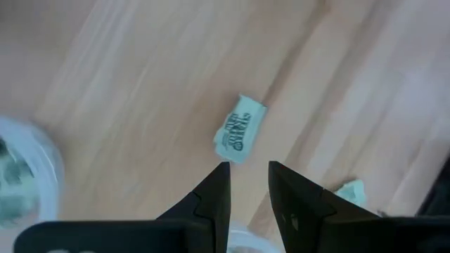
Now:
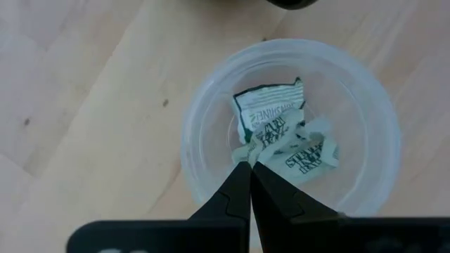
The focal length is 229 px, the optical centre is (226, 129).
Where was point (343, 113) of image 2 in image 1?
[82, 111]
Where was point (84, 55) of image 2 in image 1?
out of view
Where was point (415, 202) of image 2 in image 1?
[164, 183]
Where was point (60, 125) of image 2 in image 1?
out of view
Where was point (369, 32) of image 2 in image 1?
[93, 27]
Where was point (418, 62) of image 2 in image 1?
[146, 58]
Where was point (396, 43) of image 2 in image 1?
[122, 39]
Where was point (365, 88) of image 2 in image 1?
[95, 85]
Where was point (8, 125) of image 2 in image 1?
out of view
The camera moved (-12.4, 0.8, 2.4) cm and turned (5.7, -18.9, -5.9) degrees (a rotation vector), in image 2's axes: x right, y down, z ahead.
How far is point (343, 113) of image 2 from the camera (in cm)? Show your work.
In image 1: (82, 111)
Lens distortion: small
Without the rotation = (82, 111) rotated by (-5.7, 18.9, 5.9) degrees = (173, 126)
Shift in x = 173 - 343 = -170 px
Pixels from centre = 173 - 226 = -53 px
Depth = (focal length * move right - pixels from centre * move ahead) / shift = (229 * (-12.4) - (-53) * 2.4) / (-170) = (-2839.6 - (-127.2)) / (-170) = -2712.4 / (-170) = 16.0 cm
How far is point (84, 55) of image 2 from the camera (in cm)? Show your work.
In image 1: out of view, so can't triangulate
Depth: about 17.0 cm
